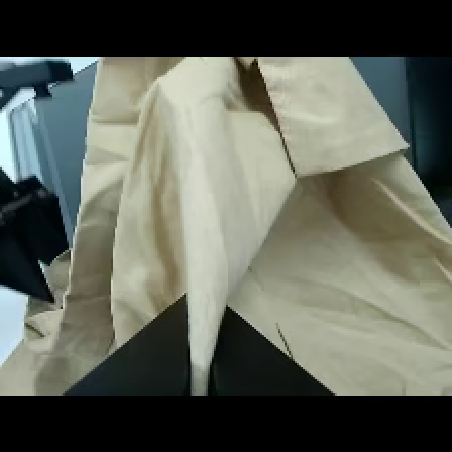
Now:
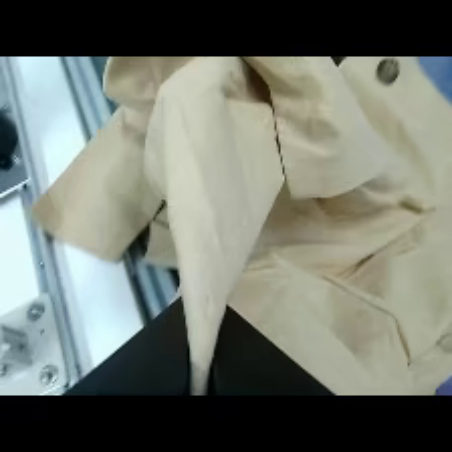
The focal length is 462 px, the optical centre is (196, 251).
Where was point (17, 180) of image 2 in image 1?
out of view
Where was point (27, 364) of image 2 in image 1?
out of view
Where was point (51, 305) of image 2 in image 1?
out of view
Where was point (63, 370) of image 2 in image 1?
out of view
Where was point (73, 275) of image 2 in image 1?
out of view
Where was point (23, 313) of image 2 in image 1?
out of view
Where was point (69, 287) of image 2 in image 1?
out of view
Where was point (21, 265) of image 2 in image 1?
out of view
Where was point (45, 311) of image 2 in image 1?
out of view
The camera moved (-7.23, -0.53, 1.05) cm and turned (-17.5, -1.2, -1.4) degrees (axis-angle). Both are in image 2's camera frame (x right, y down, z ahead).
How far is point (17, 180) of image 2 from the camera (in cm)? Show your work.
Same point in image 1: out of view, so can't triangulate
Depth ≈ 61.7 cm
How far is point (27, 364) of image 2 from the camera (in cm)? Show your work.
Same point in image 1: out of view, so can't triangulate
Depth ≈ 49.4 cm
